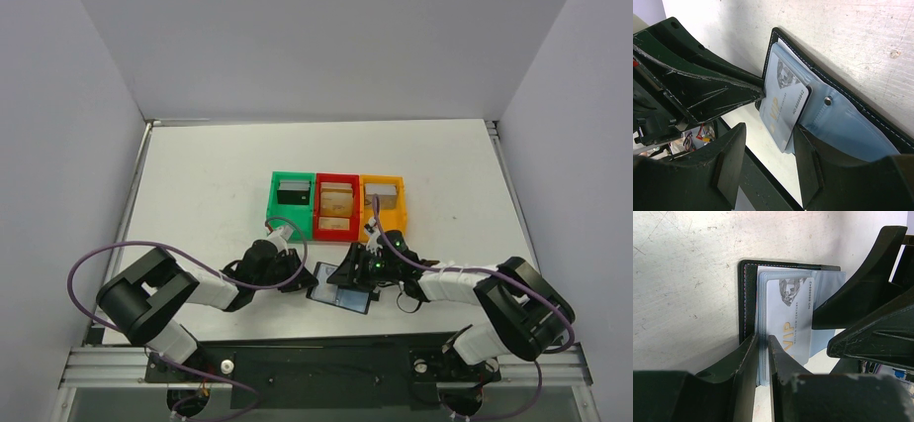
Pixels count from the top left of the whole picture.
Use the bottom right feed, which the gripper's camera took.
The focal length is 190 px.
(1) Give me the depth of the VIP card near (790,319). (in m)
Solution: 0.164 m.
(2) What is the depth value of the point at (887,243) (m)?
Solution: 0.174 m.
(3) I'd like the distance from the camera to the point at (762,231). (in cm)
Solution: 14.5 cm.
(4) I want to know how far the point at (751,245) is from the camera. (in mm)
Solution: 139 mm.
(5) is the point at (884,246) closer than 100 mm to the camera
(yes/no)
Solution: No.
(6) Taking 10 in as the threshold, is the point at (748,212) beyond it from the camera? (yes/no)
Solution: No.
